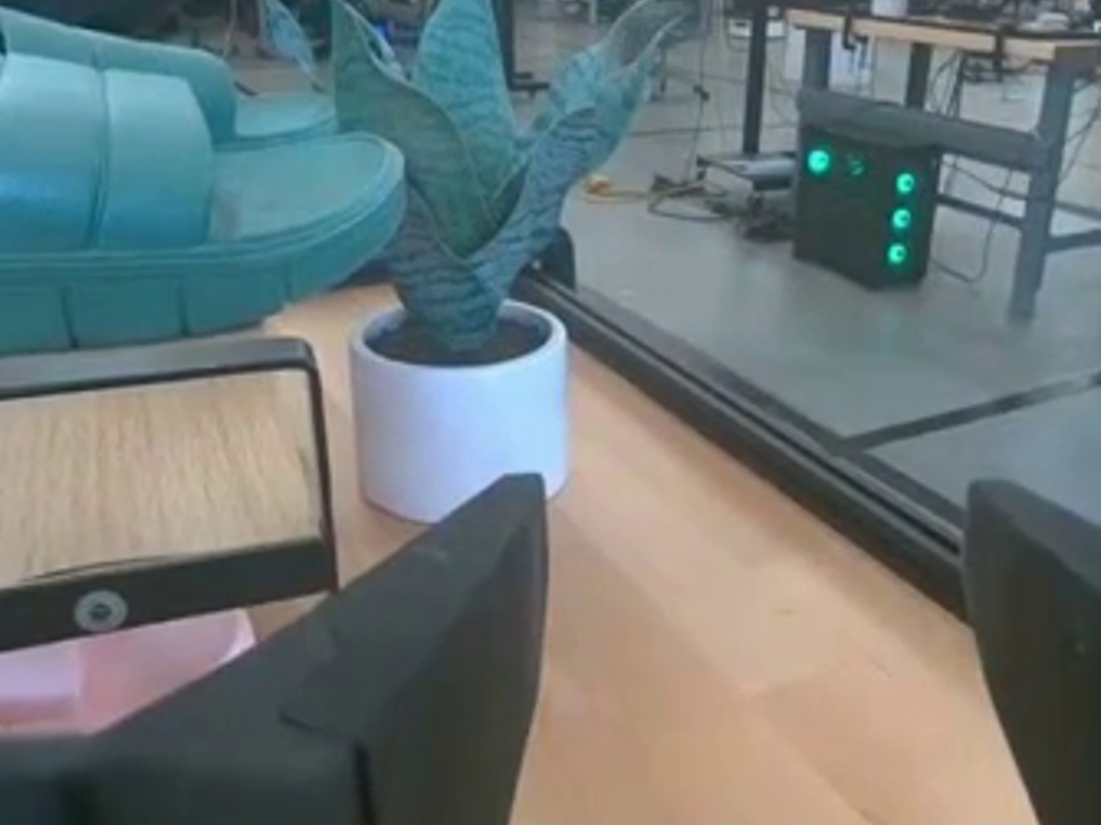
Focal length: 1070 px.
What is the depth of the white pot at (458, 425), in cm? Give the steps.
True size: about 9.2 cm
Edges: (356, 418), (566, 407)
Apparent size = sqrt((566 - 356)^2 + (418 - 407)^2) = 210 px
Depth = focal length * true size / apparent size = 1070 * 9.2 / 210 = 46.9 cm
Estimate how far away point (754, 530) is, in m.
0.464
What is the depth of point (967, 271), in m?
3.675
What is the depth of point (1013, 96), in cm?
359.8
